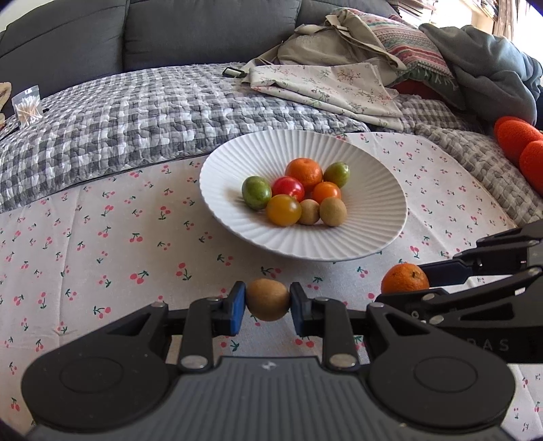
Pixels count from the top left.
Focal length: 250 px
Input: how far the brown kiwi at 267,304 from pixel 89,111
Roughly is fine. Use a full sentence.
Output: The segment joining the brown kiwi at 267,304 and pixel 89,111 has a length of 41 cm.
Input: Which is the more faraway one, pixel 109,165 or the brown kiwi at 267,304? Use a full sentence.
Output: Of pixel 109,165 and the brown kiwi at 267,304, the one with the larger depth is pixel 109,165.
Input: Pick the nearer of pixel 89,111 and pixel 230,215. Use a full sentence.
Output: Of pixel 89,111 and pixel 230,215, the one in front from the camera's view is pixel 230,215.
Input: Camera distance of pixel 193,114? Roughly is fine. Use a full sentence.
Output: From the lens, pixel 193,114 is about 34 cm away.
Input: Range to pixel 194,168? Roughly is fine. Use a full sentence.
Output: Pixel 194,168 has a depth from the camera of 31 cm.
Input: Q: distance between pixel 188,114 and pixel 109,165? Roughly is fine. Use a full sentence.
Output: A string stretched from pixel 188,114 to pixel 109,165 would measure 14 cm.
